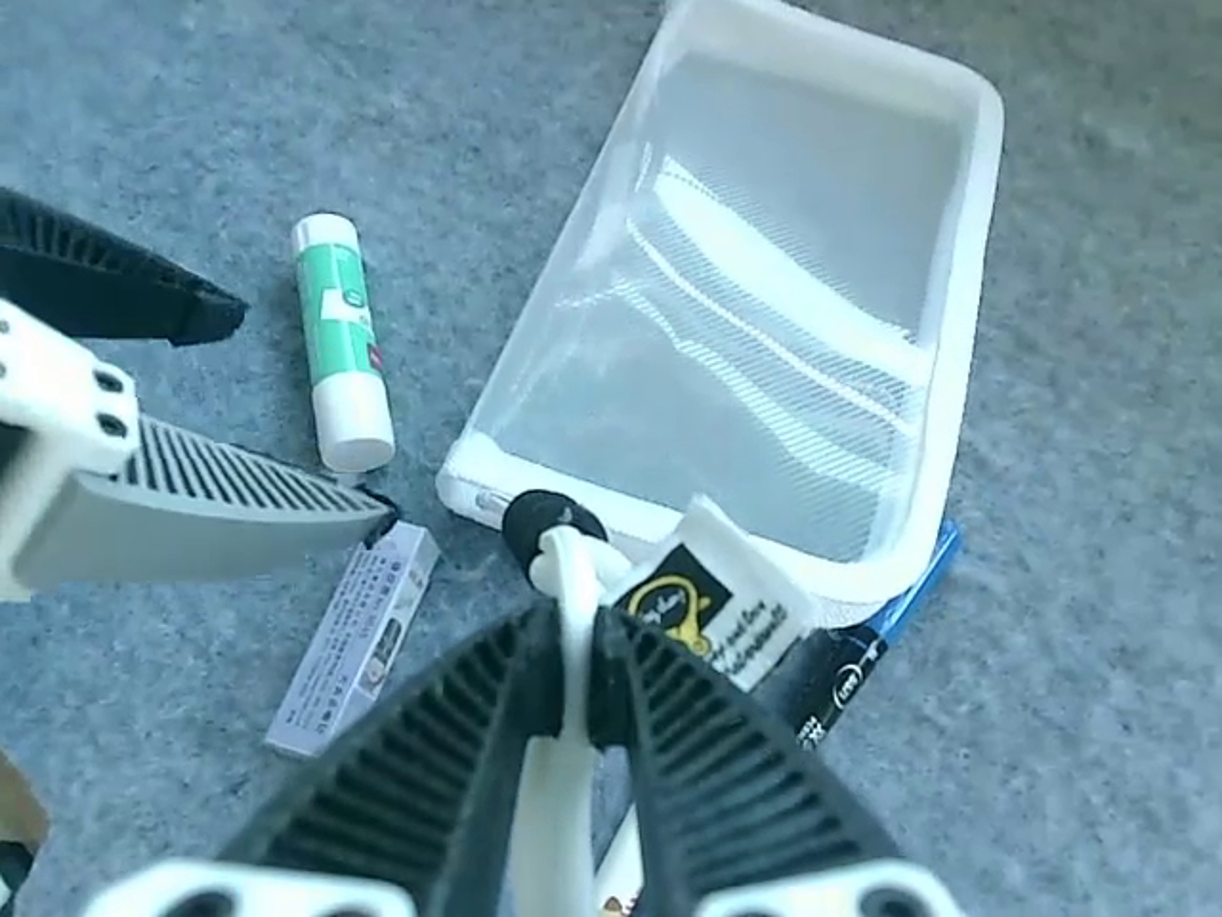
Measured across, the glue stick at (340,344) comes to 1.9 centimeters.
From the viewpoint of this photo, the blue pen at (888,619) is 22.5 centimeters away.
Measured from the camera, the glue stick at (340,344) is 24.5 centimeters away.
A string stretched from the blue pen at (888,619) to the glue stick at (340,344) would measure 16.9 centimeters.
